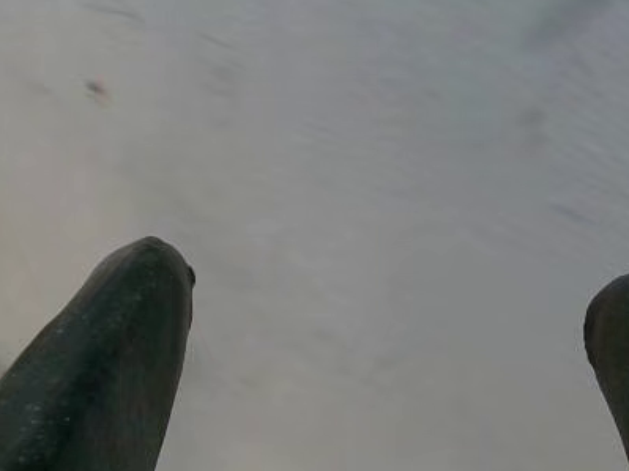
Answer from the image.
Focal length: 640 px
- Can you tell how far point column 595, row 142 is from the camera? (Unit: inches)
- About 7.5 in.
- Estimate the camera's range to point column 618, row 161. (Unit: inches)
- About 7.4 in.
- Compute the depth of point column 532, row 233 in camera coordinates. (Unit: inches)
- About 8.5 in.
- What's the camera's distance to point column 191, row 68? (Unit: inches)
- About 11.9 in.
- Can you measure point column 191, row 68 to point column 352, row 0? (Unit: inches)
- About 3.9 in.
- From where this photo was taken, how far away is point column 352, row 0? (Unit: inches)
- About 9.1 in.
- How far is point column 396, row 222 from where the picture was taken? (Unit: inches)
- About 10.1 in.
